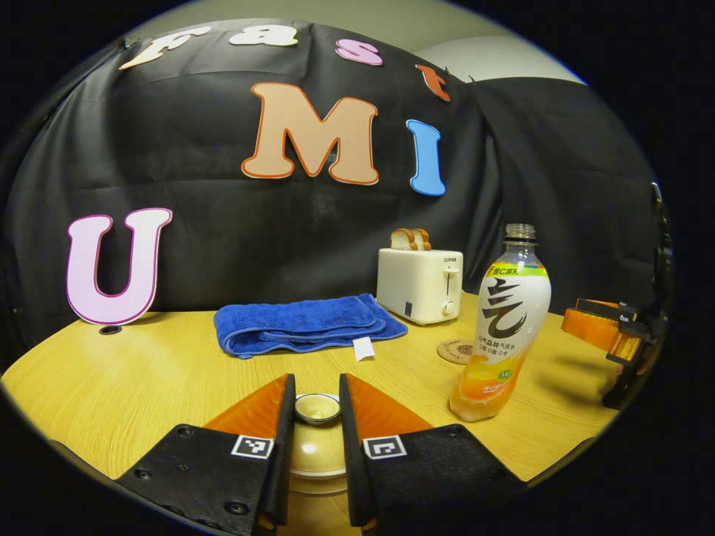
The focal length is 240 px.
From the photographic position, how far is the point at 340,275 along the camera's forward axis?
0.595 m

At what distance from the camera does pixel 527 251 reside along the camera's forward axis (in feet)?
0.543

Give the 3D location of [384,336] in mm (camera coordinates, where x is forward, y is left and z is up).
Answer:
(395, -49, -134)

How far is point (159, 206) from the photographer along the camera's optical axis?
36.8 cm

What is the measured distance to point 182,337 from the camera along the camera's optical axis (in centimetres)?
32.2

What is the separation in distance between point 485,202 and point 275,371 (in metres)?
0.850

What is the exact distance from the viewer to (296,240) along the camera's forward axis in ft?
1.747

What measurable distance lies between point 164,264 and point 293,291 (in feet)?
1.037

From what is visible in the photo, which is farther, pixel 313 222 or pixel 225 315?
pixel 313 222

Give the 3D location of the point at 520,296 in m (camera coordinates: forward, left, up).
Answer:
(0.148, -0.123, -0.023)

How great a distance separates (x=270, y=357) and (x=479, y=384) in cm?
27.2

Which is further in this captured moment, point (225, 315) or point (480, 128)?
point (480, 128)

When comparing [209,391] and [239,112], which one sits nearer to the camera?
[209,391]

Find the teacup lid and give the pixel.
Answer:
(317,408)

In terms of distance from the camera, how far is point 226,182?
1.409ft

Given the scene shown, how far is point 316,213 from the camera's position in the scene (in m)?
0.540

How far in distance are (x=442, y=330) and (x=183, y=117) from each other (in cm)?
79.0

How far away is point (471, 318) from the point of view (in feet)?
1.598
